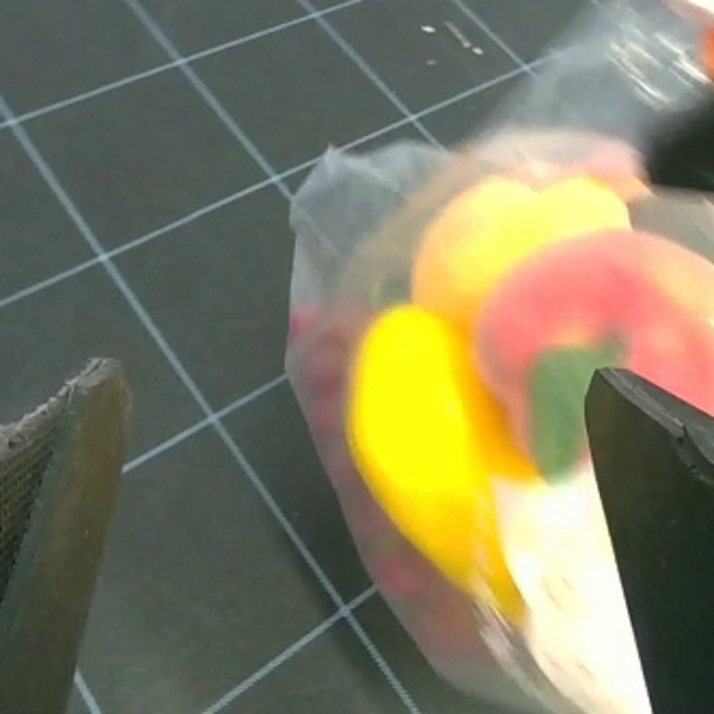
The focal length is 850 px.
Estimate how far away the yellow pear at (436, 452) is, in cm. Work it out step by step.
True size ≈ 9.8 cm
Opposite edges: (368, 326), (523, 612)
Apparent size = √((523 - 368)² + (612 - 326)²) = 325 px
Distance from the camera = focal length × true size / apparent size = 850 × 9.8 / 325 = 25.6 cm
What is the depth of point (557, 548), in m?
0.21
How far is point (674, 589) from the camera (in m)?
0.11
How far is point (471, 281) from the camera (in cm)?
25.3
